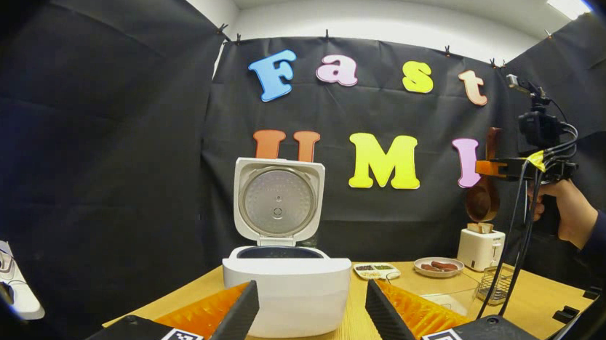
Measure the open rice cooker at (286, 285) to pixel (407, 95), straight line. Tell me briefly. Best guess: 108.0 centimetres.
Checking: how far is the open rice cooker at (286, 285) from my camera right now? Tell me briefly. 28.8 centimetres or so.
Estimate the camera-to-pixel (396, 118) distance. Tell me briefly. Its depth is about 100.4 centimetres.
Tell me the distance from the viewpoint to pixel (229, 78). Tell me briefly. It's roughly 109.4 centimetres from the lens.
